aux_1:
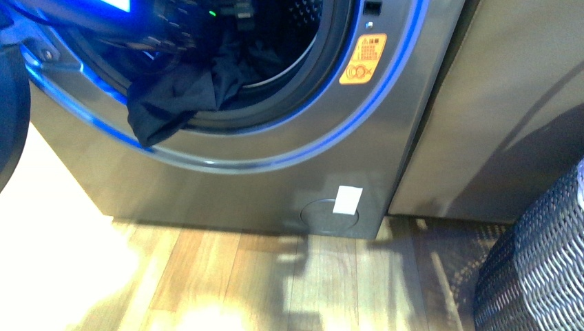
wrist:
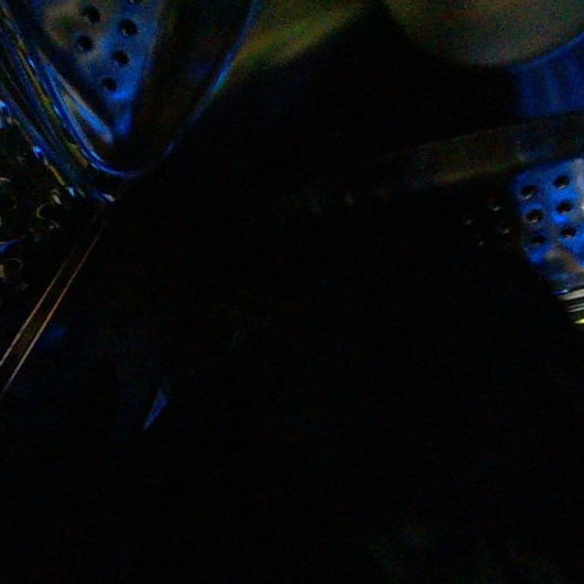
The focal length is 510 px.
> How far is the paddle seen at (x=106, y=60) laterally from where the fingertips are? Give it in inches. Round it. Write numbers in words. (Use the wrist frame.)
left: four inches
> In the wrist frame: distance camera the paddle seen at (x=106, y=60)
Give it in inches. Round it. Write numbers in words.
eleven inches
